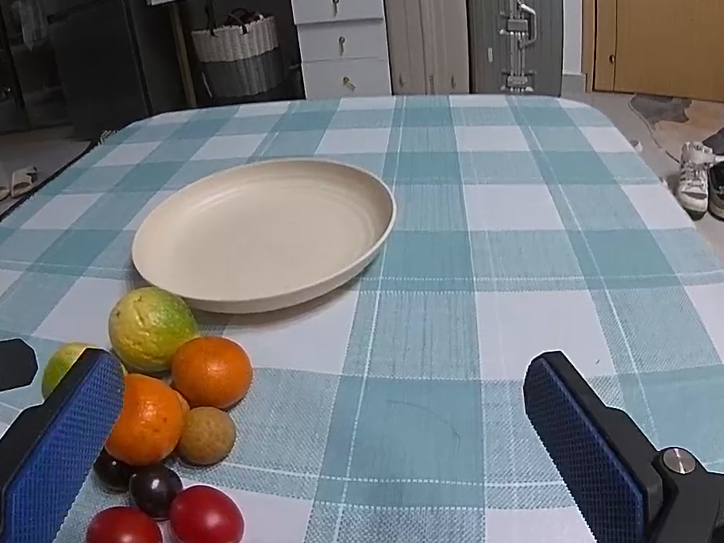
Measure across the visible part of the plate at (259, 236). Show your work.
Actual size ≈ 19.3 cm
Edge pixels: (136, 268), (394, 203)
Apparent size = √((394 - 136)² + (268 - 203)²) = 266 px
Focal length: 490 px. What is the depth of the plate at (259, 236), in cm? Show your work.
Depth = focal length · actual size / apparent size = 490 · 19.3 / 266 = 35.6 cm
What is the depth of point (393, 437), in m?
0.21
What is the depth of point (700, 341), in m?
0.22
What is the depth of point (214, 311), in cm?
28.5
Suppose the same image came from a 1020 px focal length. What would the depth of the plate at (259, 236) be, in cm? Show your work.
Depth = focal length · actual size / apparent size = 1020 · 19.3 / 266 = 74.0 cm
